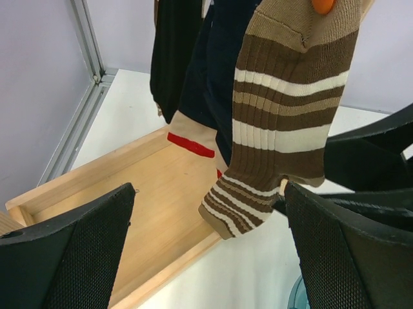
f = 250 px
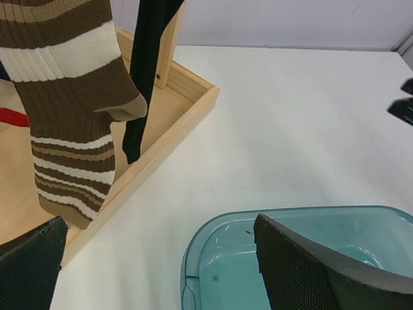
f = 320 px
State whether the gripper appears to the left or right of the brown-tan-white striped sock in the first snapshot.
left
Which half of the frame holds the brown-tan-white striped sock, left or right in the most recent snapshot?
left
